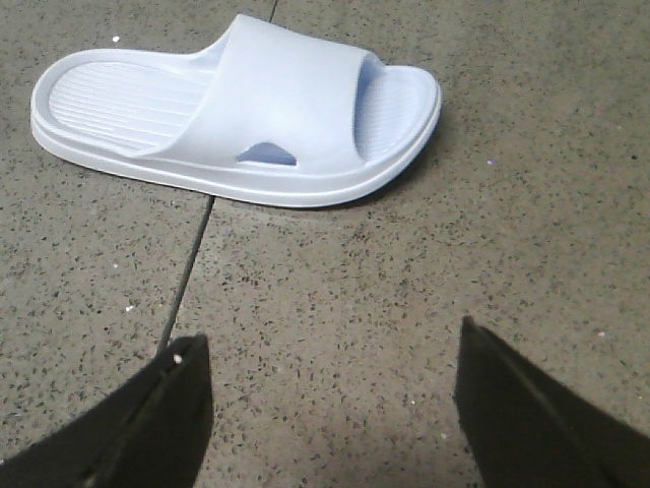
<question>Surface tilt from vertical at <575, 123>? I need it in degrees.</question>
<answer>approximately 90 deg</answer>
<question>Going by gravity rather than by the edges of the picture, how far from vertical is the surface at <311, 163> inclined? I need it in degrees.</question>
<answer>approximately 35 deg</answer>
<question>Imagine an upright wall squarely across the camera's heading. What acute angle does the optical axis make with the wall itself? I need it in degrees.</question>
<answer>approximately 33 deg</answer>
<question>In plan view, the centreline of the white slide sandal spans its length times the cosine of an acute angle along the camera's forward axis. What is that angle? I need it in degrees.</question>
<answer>approximately 82 deg</answer>
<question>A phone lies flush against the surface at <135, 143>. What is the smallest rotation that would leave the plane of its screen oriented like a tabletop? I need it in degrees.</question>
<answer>approximately 4 deg</answer>
